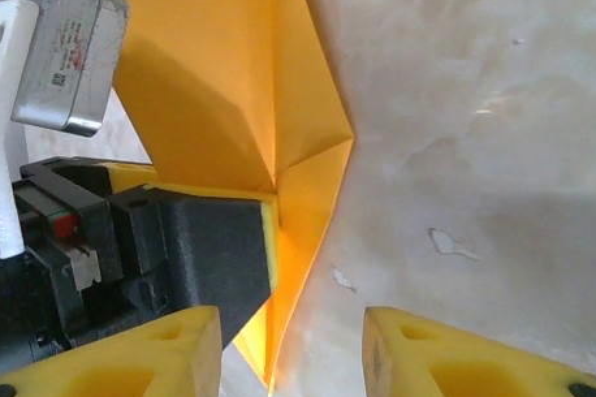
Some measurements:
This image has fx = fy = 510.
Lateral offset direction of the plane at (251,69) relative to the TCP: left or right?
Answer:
left
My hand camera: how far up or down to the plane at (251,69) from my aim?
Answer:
0.4 inches up
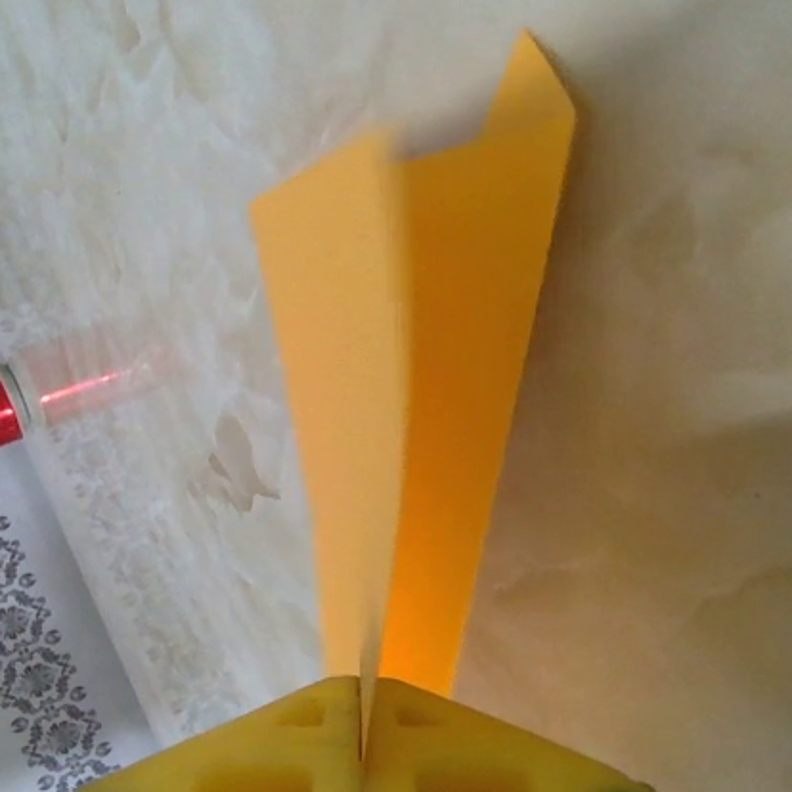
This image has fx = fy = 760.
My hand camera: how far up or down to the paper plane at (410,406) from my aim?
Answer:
1.2 inches up
